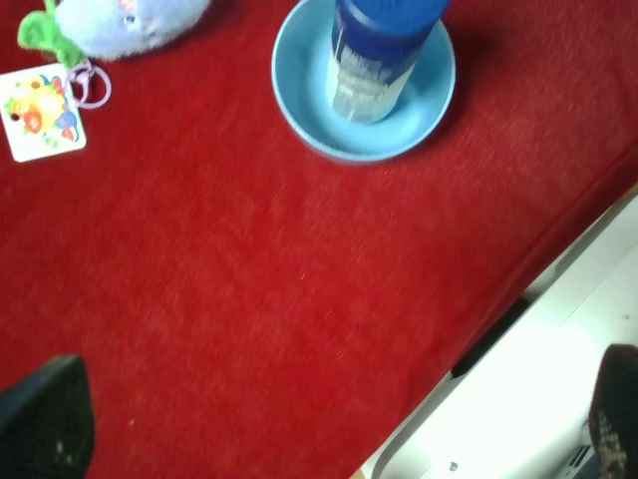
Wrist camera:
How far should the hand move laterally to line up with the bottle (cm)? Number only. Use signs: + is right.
+2.1
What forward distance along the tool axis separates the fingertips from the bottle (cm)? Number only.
17.1
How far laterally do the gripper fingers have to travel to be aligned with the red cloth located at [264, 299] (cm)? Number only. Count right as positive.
-4.4
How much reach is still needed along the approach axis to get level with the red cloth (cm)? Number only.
27.4
